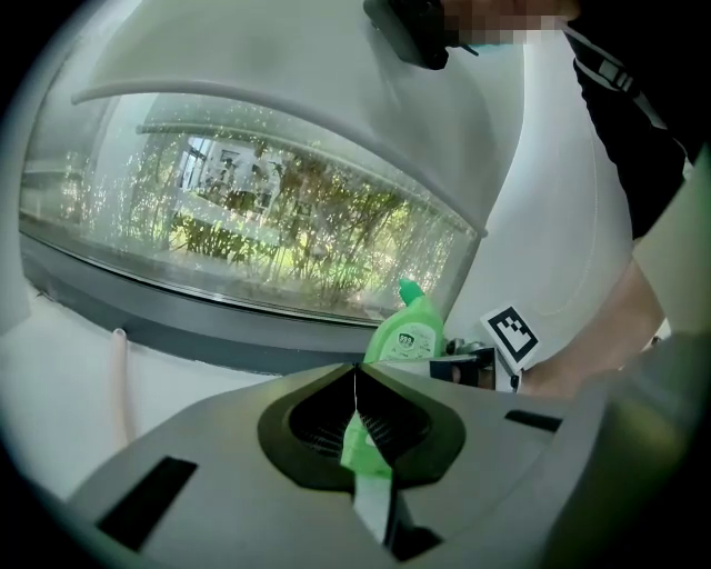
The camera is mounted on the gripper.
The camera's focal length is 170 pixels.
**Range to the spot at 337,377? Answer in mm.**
Around 83 millimetres.

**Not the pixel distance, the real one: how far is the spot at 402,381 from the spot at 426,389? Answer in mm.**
Around 12 millimetres.

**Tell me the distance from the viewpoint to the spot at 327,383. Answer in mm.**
Around 74 millimetres.

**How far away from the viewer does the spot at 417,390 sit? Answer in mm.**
Around 65 millimetres.

